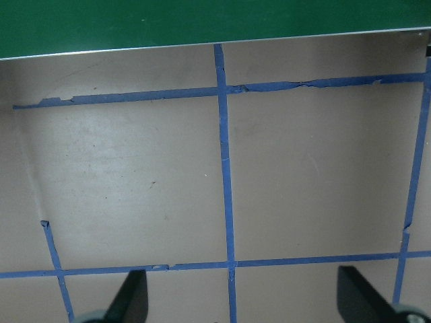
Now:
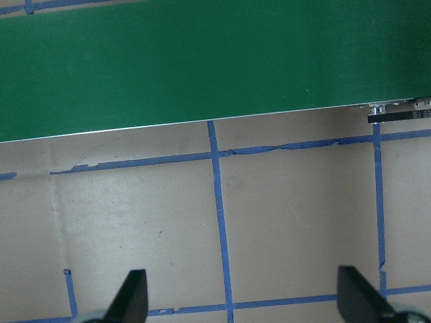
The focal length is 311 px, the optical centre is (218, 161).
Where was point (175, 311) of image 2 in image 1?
[170, 267]
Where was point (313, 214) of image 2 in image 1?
[337, 168]
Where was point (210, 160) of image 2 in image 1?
[216, 97]
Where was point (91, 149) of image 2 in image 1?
[63, 78]
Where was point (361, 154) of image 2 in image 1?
[406, 97]
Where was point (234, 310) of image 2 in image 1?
[236, 268]
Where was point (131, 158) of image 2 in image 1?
[115, 91]
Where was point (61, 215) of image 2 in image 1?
[32, 159]
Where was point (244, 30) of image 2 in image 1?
out of view
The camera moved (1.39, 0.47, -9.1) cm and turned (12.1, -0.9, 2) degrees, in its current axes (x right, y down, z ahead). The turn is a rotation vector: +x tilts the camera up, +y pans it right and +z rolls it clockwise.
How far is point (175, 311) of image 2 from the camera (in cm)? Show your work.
Same point in image 1: (170, 267)
Lens distortion: small
With the camera's turn undone = (170, 267) rotated by (-12.1, 0.9, -2) degrees = (176, 349)
Disparity in y = 349 − 311 = 38 px
Pixels from centre = 349 − 161 = 188 px
Depth = (focal length × move down − pixels from centre × move ahead) ÷ disparity = (311 × 0.47 − 188 × (-9.1)) ÷ 38 = (146.17 − (-1710.8)) ÷ 38 = 1856.97 ÷ 38 = 48.9 cm
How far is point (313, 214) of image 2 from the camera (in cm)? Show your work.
Same point in image 1: (337, 168)
Lens distortion: small
With the camera's turn undone = (337, 168) rotated by (-12.1, 0.9, -2) degrees = (347, 231)
Disparity in x = 347 − 313 = 34 px
Pixels from centre = 347 − 218 = 129 px
Depth = (focal length × move right − pixels from centre × move ahead) ÷ disparity = (311 × 1.39 − 129 × (-9.1)) ÷ 34 = (432.29 − (-1173.9)) ÷ 34 = 1606.19 ÷ 34 = 47.2 cm
